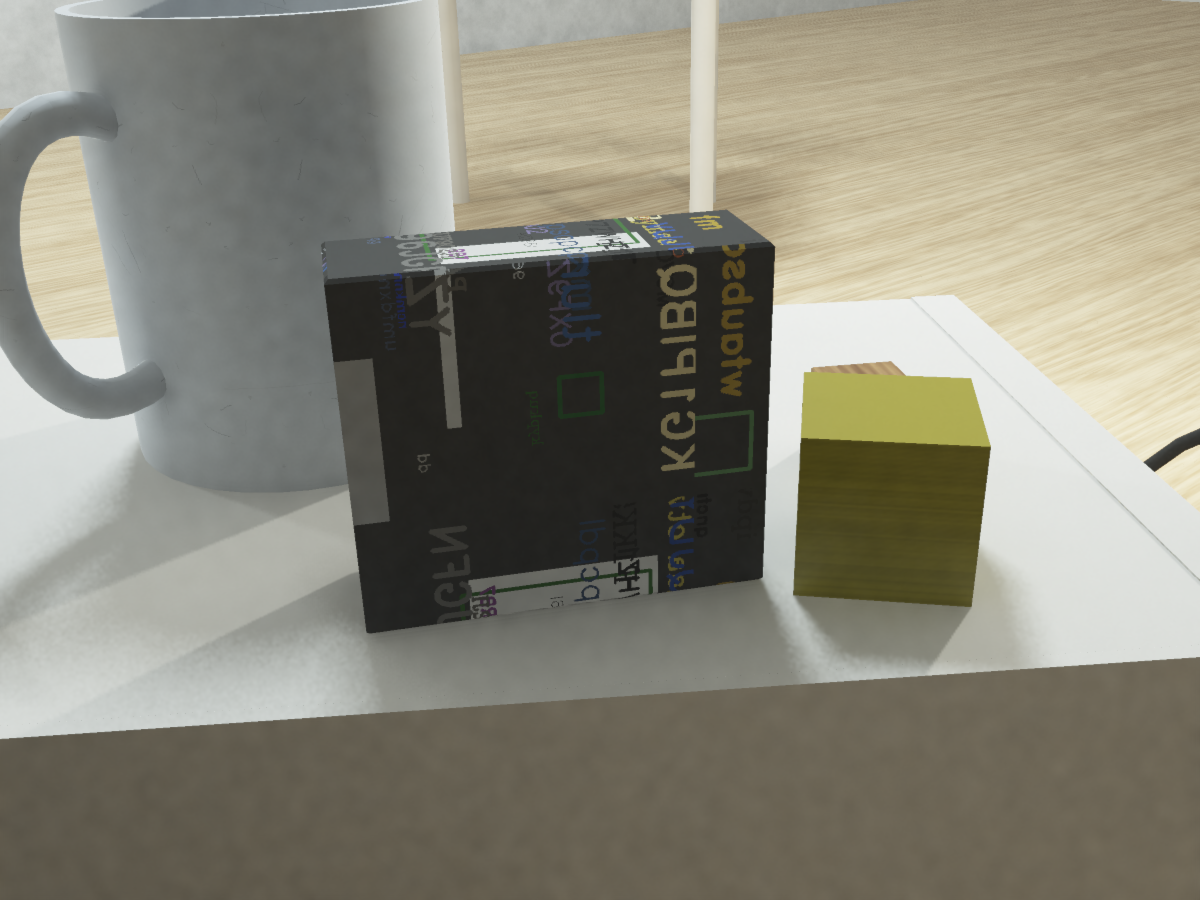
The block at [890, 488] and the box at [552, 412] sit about 7.0 centimeters from each other.
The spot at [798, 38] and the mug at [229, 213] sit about 370.8 centimeters from each other.
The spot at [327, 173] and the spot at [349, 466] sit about 8.4 centimeters from each other.
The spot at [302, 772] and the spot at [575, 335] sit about 9.7 centimeters from each other.
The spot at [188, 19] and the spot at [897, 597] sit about 19.5 centimeters from each other.
